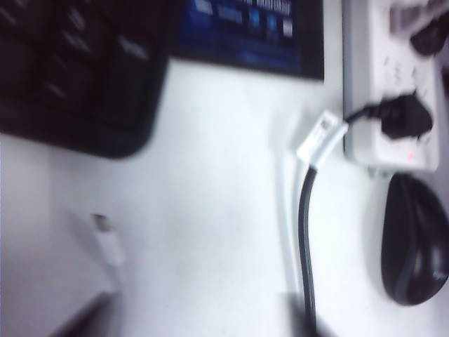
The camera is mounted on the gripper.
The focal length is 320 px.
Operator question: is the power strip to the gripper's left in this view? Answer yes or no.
No.

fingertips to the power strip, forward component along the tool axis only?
Approximately 18.9 centimetres.

